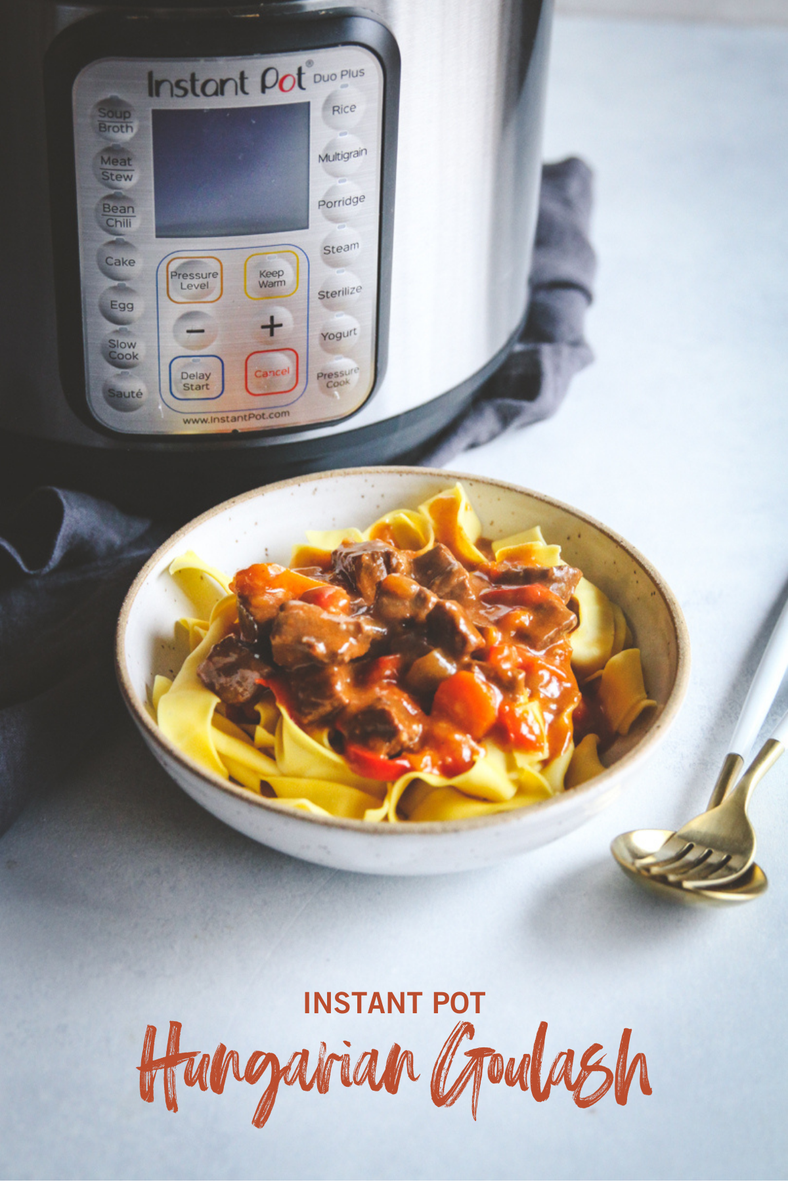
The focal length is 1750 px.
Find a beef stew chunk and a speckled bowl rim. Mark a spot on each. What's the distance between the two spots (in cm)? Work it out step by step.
Beef stew chunk: pixel (319, 636), depth ≈ 62.3 cm
Speckled bowl rim: pixel (431, 824), depth ≈ 56.7 cm
Gap in the image plane ≈ 7.1 cm
Depth gap = 62.3 - 56.7 = 5.6 cm
Straight-line distance = sqrt(gap in the image plane^2 + depth gap^2) = sqrt(7.1^2 + 5.6^2) = 9.0 cm
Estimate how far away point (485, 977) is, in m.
0.60
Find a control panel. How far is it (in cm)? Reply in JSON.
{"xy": [228, 240], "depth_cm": 66.9}
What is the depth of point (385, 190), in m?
0.69
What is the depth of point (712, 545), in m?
0.80
